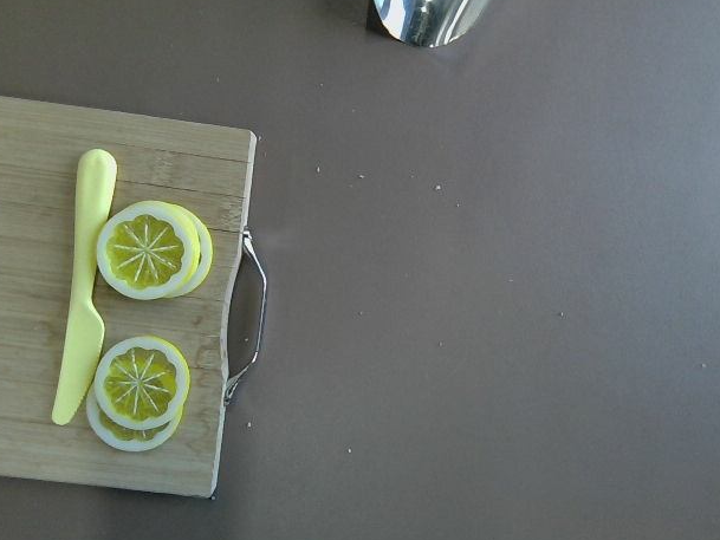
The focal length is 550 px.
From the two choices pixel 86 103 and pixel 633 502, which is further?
pixel 633 502

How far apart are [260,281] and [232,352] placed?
5.1 cm

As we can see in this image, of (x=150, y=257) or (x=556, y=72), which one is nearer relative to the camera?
(x=150, y=257)

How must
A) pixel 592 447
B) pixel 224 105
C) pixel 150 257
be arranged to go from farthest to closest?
pixel 592 447
pixel 224 105
pixel 150 257

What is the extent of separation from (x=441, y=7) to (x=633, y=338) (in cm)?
25.5

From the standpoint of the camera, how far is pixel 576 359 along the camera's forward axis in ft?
1.227

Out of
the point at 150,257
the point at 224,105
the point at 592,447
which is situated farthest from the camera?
the point at 592,447

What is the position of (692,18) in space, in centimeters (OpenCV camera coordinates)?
(22.4, -17.0, 36.5)

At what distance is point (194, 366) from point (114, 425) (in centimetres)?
6.2

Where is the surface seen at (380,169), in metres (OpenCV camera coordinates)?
(0.013, -0.066, 0.361)

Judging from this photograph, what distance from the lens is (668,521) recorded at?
1.257 ft

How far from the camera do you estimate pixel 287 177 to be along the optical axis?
14.09 inches

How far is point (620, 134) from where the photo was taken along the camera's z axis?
1.203ft

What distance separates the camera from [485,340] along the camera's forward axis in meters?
0.370

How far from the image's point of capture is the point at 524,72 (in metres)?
0.361

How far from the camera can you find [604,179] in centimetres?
36.8

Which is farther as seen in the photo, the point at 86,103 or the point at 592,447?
the point at 592,447

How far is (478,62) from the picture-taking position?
0.360 m

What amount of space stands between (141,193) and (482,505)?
1.007 feet

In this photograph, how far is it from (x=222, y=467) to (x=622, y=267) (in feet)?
0.994

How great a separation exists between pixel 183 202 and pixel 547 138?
24.1cm

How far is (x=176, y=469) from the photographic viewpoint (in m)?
0.352

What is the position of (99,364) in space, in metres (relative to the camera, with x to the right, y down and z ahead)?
(-0.160, 0.058, 0.335)
